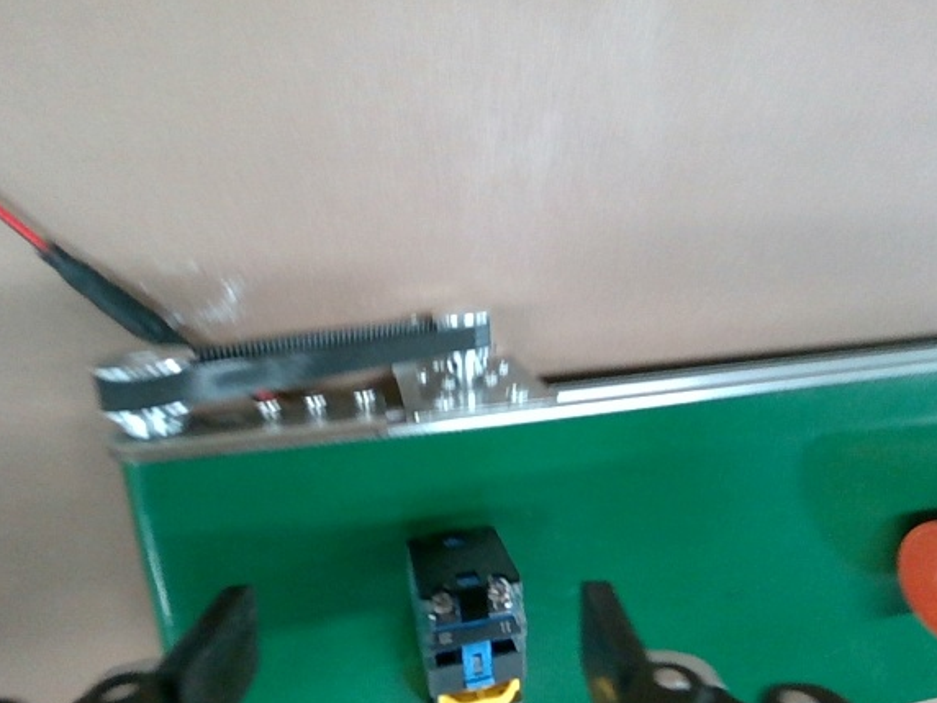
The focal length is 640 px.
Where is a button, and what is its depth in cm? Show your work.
Pixel: (466, 620)
Endpoints: (420, 641), (526, 637)
Size in the image = √((526 − 420)² + (641 − 637)²) = 106 px
Real size ≈ 3.1 cm
Distance = focal length × real size / size in the image = 640 × 3.1 / 106 = 18.7 cm
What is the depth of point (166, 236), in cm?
23.1
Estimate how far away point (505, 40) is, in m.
0.24
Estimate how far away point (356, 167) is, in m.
0.24
